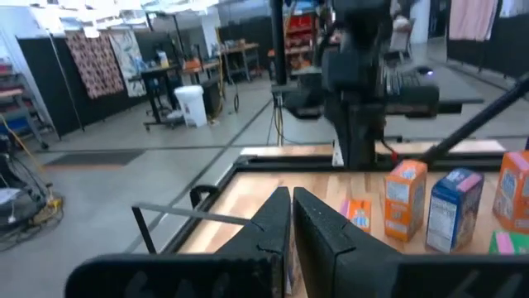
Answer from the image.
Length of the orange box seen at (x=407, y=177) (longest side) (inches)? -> about 5in
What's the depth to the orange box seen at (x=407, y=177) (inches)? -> about 17in
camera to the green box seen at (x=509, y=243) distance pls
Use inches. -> about 11in
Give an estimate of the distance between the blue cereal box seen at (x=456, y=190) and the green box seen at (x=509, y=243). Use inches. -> about 4in
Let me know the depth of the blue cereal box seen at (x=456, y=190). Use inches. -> about 15in
